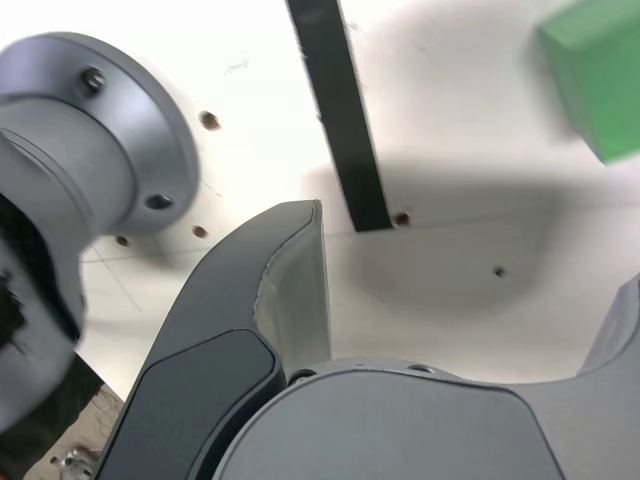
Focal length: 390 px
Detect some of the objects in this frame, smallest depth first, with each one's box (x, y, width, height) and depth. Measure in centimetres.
green block: [540, 0, 100, 163]; 10.3 cm
black tape strip: [288, 0, 104, 232]; 14.9 cm

